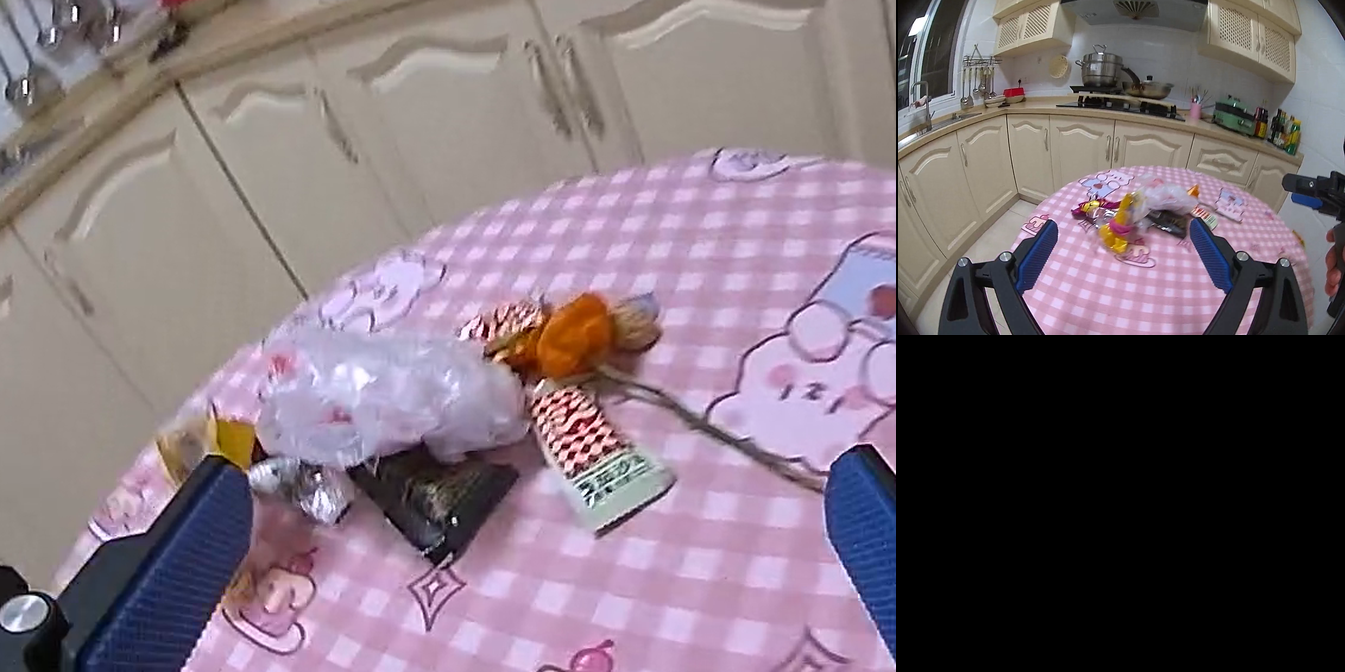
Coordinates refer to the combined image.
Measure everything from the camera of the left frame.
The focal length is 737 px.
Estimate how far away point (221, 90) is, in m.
1.220
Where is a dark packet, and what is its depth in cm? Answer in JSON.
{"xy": [441, 495], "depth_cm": 28.1}
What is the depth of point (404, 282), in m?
0.452
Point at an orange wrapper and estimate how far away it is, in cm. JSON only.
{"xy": [568, 334], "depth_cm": 30.2}
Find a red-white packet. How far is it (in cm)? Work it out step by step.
Position in the image: (594, 454)
Edge pixels: (561, 482), (615, 427)
Size in pixels = √((615 − 561)² + (482 − 427)²) = 77 px
Real size ≈ 3.0 cm
Depth = focal length × real size ÷ size in pixels = 737 × 3.0 ÷ 77 = 28.7 cm
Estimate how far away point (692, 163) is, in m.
0.437
